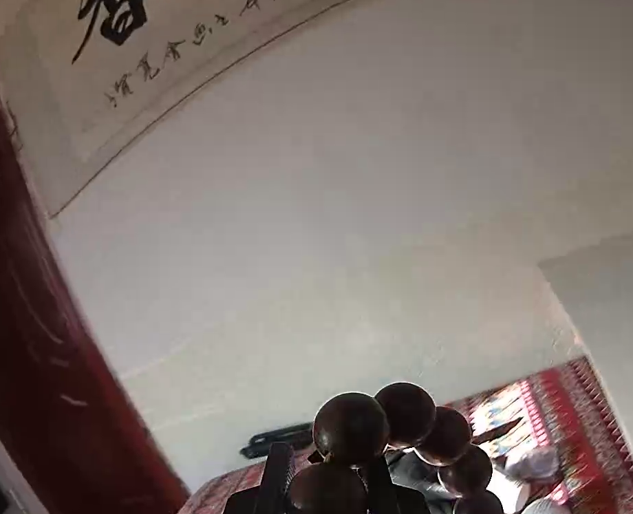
Is the surface at (167, 279) less than 20 inches from the camera? Answer yes or no.
no
Find the distance between the surface at (52, 410) and the surface at (203, 186).
The distance is about 50 inches.
From the camera, how far is the surface at (52, 410)?
It's roughly 57 inches from the lens.
What's the depth to the surface at (203, 186)?
Estimated at 36 inches.
Is the distance from the camera to the surface at (434, 45) greater than the distance to the surface at (241, 309)? Answer yes or no.
no
Now find how far the surface at (434, 45) is from the surface at (60, 106).
Best guess: 38 inches.
Please tell me the depth of the surface at (102, 360) as seen from the camera.
I'd estimate 43 inches.
